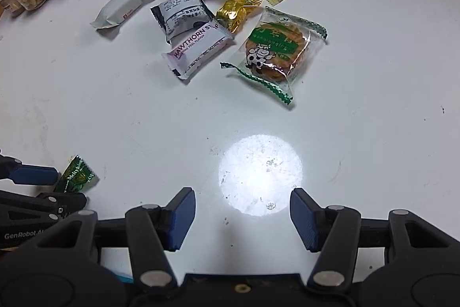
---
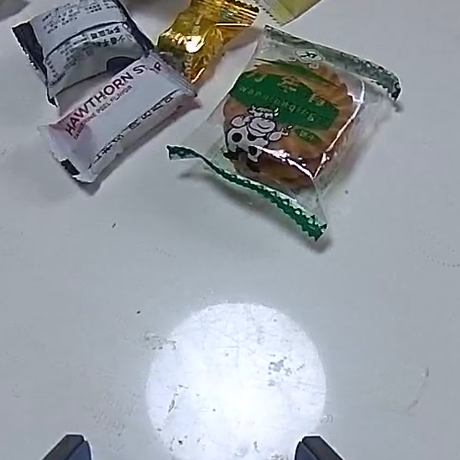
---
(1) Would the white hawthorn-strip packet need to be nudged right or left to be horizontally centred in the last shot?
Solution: right
